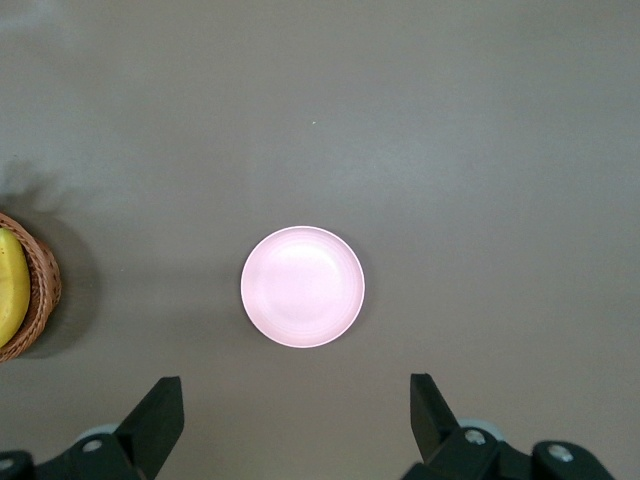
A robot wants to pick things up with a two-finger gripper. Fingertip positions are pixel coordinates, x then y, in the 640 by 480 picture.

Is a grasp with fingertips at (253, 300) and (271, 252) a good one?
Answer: No

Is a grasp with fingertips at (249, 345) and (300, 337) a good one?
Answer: No

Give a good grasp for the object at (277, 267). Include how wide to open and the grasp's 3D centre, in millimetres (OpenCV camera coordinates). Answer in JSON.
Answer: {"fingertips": [[306, 348], [309, 302]], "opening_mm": 78, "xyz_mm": [-24, 140, 643]}

